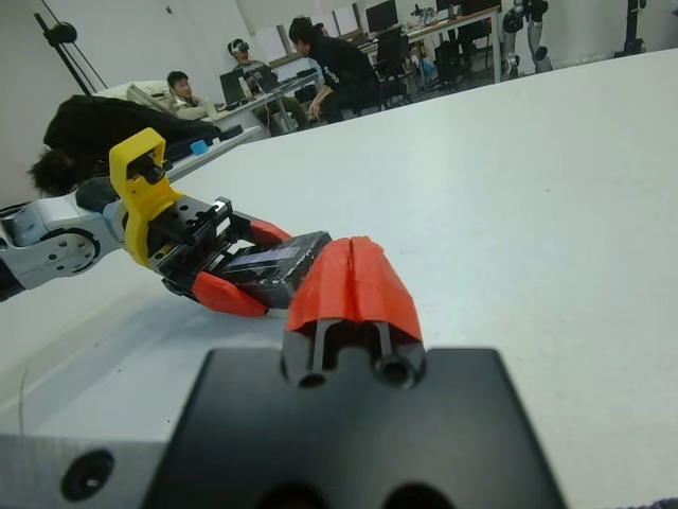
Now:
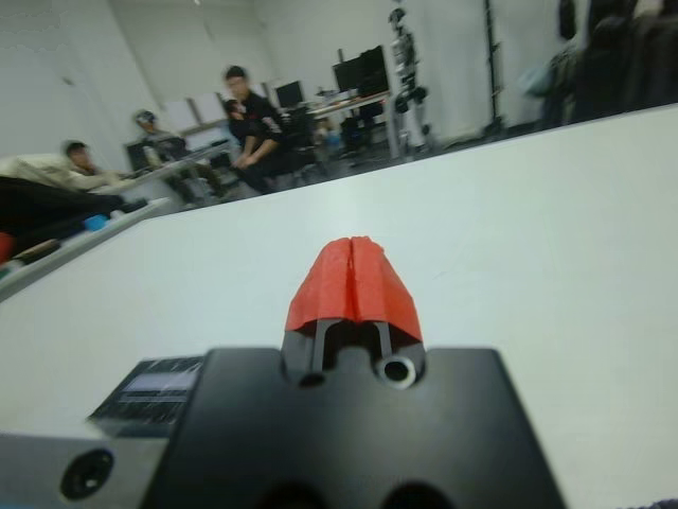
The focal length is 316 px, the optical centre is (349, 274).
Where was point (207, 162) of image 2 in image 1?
[294, 95]
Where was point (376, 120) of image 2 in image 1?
[478, 44]
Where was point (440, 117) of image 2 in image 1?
[560, 38]
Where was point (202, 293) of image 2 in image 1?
[292, 204]
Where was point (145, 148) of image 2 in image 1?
[240, 80]
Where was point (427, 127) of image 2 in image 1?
[543, 51]
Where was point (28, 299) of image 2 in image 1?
hidden
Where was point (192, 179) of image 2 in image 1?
[280, 114]
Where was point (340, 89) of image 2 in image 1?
[439, 7]
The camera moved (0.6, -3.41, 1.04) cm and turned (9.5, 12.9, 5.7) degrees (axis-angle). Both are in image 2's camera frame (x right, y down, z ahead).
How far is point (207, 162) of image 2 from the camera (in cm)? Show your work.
Match in image 1: (294, 95)
Lens distortion: small
Corrected for the turn = (294, 95) rotated by (-9.5, -12.9, -5.7) degrees = (208, 159)
Disparity in y = 159 − 162 = -3 px, too small to triangulate
Depth ≈ 253.8 cm
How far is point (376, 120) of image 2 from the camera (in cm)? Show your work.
Match in image 1: (478, 44)
Lens distortion: small
Corrected for the turn = (478, 44) rotated by (-9.5, -12.9, -5.7) degrees = (375, 119)
Disparity in x = 375 − 376 = -1 px, too small to triangulate
Depth ≈ 305.8 cm
